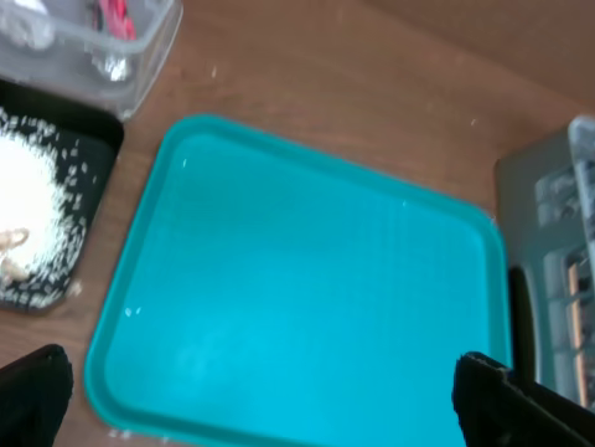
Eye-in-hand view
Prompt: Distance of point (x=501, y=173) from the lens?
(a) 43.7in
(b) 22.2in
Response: b

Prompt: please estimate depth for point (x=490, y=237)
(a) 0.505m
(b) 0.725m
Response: a

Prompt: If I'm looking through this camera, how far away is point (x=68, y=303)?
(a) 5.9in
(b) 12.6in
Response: b

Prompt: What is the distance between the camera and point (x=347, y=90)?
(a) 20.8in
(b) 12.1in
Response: a

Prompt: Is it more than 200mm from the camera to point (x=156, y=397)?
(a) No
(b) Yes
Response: b

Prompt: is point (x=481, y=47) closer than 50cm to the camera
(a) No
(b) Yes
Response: a

